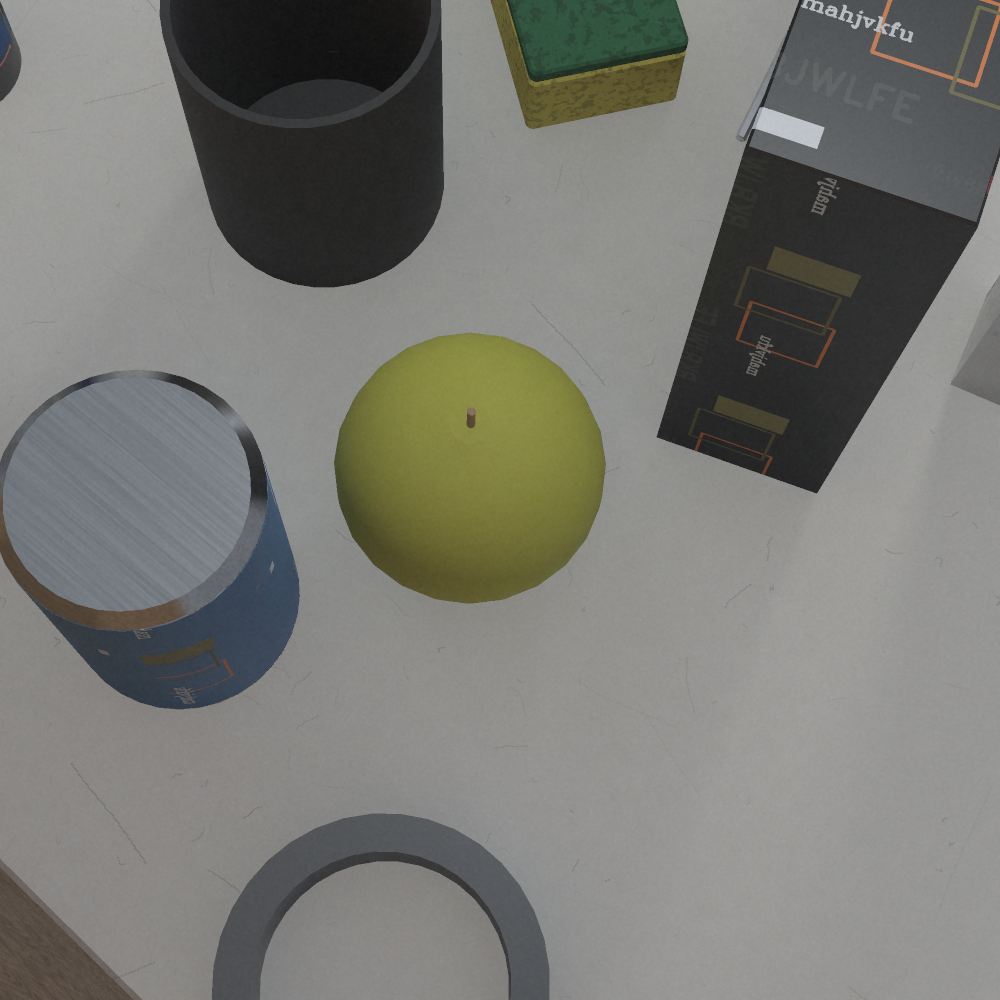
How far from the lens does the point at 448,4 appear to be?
64.8cm

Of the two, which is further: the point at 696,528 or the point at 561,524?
the point at 696,528

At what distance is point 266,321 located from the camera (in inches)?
23.87

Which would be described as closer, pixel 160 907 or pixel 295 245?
pixel 160 907

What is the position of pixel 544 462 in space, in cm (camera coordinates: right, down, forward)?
(1.3, -1.1, 51.6)

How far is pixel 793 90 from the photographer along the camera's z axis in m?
0.417

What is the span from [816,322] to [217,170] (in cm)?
20.0

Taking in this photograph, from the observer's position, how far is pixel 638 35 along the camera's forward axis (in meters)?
0.602

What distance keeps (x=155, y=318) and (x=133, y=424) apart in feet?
0.452

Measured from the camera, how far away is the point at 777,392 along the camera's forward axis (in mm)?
528

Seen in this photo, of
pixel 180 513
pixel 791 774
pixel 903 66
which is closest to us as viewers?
pixel 903 66

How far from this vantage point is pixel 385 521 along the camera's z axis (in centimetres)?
52.0

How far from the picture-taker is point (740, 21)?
2.128 ft

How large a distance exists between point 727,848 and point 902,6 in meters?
0.263

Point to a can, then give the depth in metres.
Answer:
[150, 536], 0.466 metres

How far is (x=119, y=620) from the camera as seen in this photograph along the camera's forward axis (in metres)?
0.461

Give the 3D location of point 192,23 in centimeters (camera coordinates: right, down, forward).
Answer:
(-9.7, -15.0, 55.3)

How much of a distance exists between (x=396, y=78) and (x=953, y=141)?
25.5 cm
